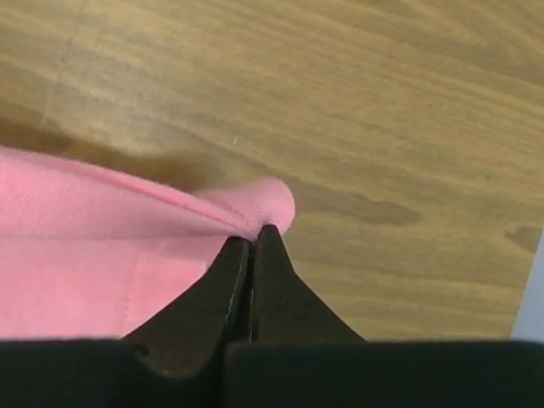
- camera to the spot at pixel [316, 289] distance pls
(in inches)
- about 8.7 inches
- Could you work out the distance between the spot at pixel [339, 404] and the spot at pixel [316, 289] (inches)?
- about 7.4 inches
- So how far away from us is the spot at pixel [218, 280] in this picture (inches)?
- about 4.2 inches
